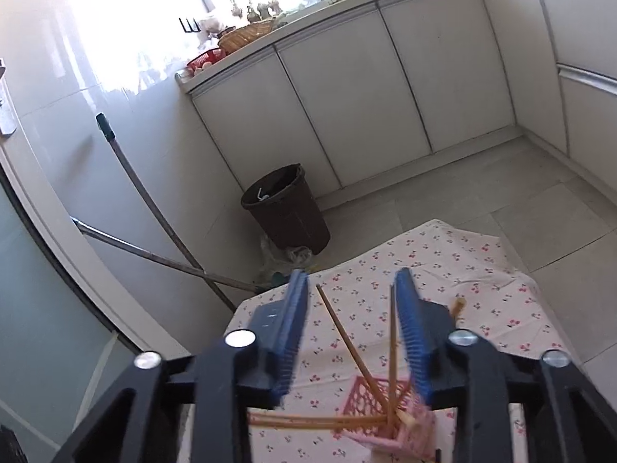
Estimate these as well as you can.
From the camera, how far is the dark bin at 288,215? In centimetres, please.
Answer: 106.1 centimetres
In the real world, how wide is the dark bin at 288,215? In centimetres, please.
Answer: 21.4 centimetres
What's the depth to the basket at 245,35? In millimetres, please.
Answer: 1092 millimetres
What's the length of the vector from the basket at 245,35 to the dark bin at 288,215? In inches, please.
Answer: 29.4 inches
